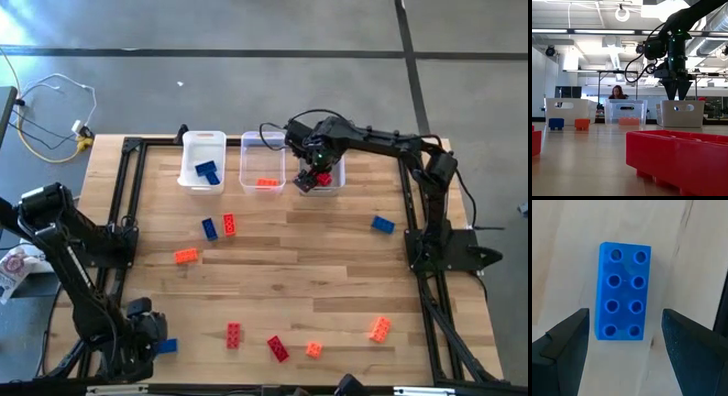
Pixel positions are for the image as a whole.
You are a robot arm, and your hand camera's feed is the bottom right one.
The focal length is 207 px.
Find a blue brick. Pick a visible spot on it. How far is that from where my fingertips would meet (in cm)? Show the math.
Where the fingertips would meet: at (629, 319), depth ≈ 11.0 cm
Blue brick: at (624, 291), depth ≈ 13.3 cm
Forward = object depth − fingertip depth = 13.3 − 11.0 = 2.3 cm
Right of the fingertips ≈ -0.1 cm
Down from the fingertips ≈ -1.4 cm
Distance = √(forward² + right² + down²) = √(2.3² + (-0.1)² + (-1.4)²) = 2.7 cm
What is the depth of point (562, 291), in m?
0.148
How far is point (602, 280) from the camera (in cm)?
13.1
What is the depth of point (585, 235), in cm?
14.7
